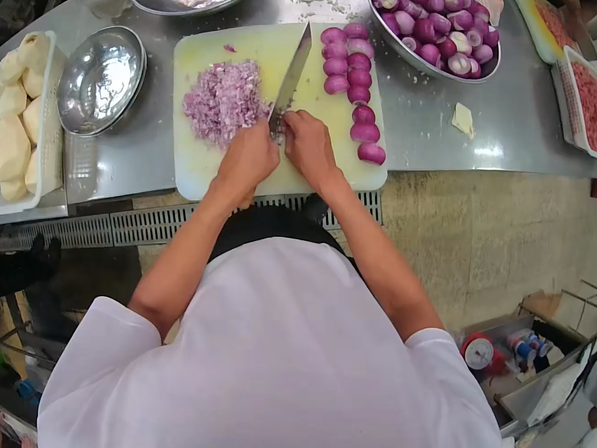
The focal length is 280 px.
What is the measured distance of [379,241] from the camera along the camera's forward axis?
39.2 centimetres

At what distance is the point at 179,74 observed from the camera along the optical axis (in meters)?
0.445

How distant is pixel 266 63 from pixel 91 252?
1644 millimetres

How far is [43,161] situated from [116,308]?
0.423m

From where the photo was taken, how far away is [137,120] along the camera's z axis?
49.6 centimetres

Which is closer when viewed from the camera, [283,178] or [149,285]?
[149,285]

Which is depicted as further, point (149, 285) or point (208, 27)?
point (208, 27)

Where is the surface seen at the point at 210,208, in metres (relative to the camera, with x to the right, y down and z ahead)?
(-0.113, -0.020, 0.347)

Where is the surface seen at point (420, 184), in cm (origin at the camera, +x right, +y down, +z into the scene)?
(70.0, -22.5, 147.9)

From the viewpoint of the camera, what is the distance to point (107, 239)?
1383mm

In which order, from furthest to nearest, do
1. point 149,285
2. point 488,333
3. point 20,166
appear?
1. point 488,333
2. point 20,166
3. point 149,285

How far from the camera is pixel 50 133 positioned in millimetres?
406

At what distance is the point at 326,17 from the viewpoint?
478mm

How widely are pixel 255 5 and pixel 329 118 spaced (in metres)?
0.322

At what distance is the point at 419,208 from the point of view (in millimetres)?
1496

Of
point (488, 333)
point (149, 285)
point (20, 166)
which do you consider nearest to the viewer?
point (149, 285)

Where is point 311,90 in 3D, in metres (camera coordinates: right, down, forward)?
(0.030, -0.244, 0.471)

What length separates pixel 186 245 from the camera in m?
0.335

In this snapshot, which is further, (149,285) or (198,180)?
(198,180)

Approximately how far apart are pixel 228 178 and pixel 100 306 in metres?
0.227

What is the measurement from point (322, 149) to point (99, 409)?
0.411m

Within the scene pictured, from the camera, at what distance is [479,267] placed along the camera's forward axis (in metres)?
1.609

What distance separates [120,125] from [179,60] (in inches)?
8.03
